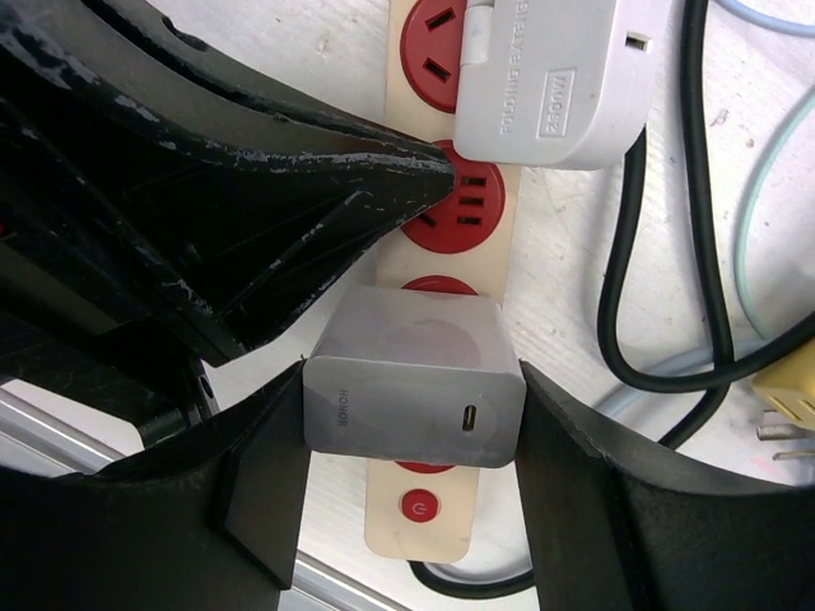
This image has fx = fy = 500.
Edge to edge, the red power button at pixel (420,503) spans 15 millimeters.
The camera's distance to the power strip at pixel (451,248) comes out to 164 millimeters.
